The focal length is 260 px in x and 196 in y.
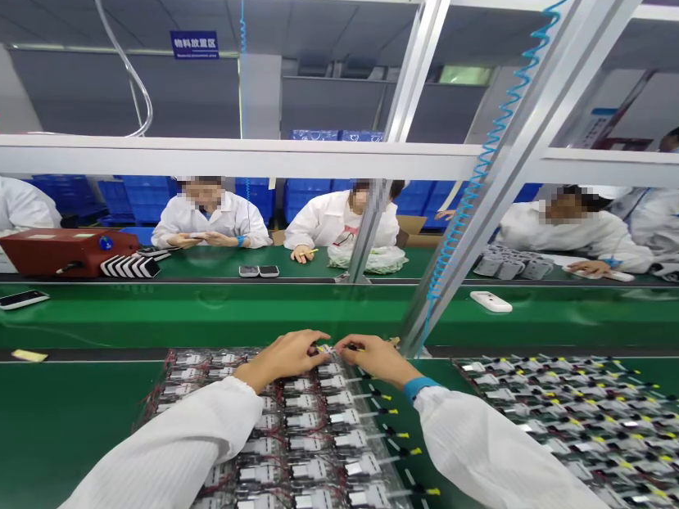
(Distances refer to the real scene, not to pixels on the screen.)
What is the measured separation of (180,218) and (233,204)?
246 millimetres

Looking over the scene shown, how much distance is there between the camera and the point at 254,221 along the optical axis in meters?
1.08

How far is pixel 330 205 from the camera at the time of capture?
1.14 m

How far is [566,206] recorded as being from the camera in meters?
1.36

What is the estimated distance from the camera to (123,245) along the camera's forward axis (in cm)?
79.0

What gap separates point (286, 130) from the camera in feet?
12.29

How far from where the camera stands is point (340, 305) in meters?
1.29

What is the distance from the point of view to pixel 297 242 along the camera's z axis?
3.602ft

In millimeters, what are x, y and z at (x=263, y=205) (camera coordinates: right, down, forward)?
(-1101, -939, 3639)

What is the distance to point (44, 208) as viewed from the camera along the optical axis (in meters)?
0.91

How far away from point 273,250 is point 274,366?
0.80 meters

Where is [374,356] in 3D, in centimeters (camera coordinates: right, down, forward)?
(4.8, 19.3, 38.1)

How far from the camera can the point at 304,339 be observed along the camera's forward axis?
15.57 inches

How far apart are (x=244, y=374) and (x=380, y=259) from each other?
2.345 feet

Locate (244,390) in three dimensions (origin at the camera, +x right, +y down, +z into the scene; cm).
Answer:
(-11.1, 21.4, 27.9)
